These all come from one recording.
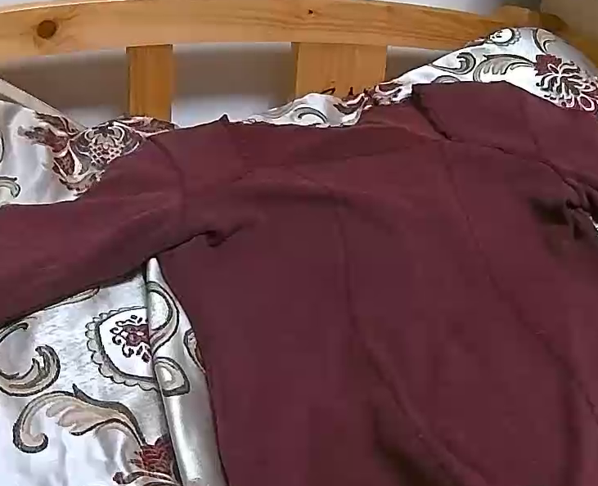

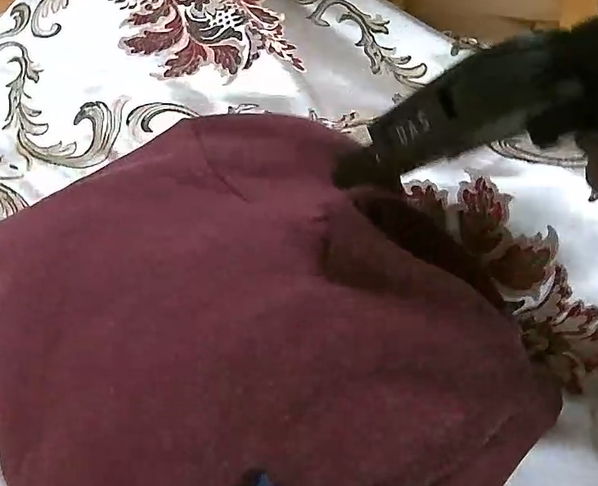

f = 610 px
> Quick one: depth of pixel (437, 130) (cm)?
16.6
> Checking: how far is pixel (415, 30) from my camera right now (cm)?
46.0
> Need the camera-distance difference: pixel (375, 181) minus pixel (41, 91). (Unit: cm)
-21.8
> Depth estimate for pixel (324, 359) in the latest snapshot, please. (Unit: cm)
15.7
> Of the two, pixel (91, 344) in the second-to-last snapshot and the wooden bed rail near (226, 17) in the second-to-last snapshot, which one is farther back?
wooden bed rail near (226, 17) in the second-to-last snapshot
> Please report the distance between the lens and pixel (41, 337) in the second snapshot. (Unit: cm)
20.7
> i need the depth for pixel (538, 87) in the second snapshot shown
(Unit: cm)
15.1
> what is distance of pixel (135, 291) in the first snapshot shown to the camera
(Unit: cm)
40.1
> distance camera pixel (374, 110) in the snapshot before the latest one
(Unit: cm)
62.3
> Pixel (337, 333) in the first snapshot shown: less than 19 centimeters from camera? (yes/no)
No
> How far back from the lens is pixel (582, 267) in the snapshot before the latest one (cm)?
45.5
